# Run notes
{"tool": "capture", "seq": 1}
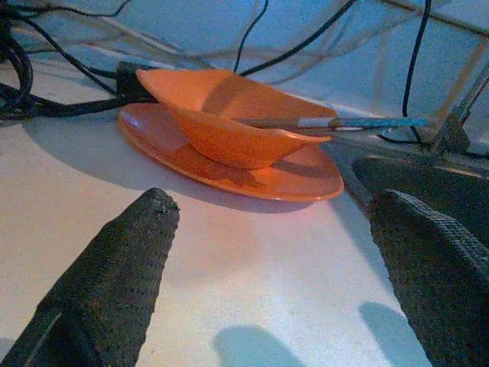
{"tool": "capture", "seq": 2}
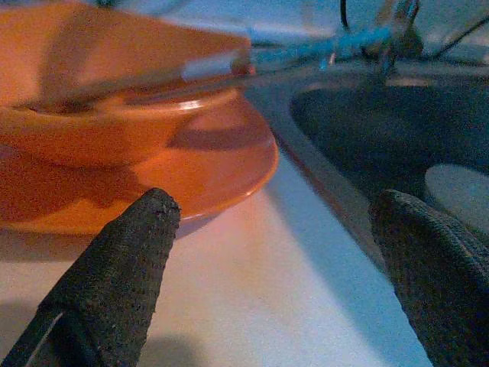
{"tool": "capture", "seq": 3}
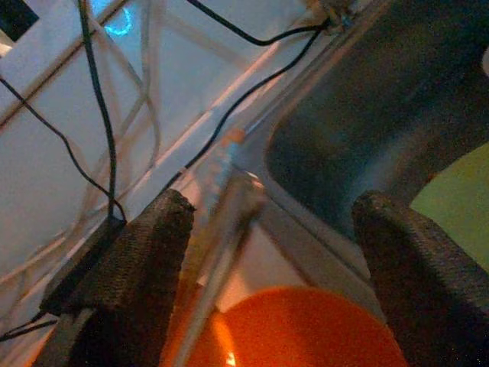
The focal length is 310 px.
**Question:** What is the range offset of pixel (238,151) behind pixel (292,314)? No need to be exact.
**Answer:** about 20 cm

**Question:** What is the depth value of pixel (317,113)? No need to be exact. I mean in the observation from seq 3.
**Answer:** about 38 cm

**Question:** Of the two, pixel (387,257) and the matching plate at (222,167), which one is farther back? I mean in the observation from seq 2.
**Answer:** the matching plate at (222,167)

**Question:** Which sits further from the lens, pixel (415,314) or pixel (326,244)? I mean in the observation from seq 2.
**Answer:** pixel (326,244)

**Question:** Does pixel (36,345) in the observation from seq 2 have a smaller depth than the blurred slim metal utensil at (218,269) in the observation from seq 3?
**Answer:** yes

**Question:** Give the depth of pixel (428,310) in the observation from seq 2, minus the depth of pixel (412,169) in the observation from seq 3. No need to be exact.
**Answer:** -31 cm

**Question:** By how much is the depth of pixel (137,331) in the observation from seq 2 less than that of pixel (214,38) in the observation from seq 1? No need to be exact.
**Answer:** 37 cm

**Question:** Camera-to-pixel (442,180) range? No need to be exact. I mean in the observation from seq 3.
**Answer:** about 34 cm

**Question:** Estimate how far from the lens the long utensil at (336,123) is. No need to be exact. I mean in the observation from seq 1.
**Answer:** about 27 cm

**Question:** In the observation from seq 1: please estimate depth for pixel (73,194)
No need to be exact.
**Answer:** about 22 cm

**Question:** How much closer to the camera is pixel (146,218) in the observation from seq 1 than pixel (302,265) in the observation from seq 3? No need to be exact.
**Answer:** 11 cm

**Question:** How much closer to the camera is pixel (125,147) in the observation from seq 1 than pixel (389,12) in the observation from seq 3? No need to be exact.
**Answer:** 9 cm

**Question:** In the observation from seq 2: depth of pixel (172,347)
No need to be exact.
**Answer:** about 12 cm

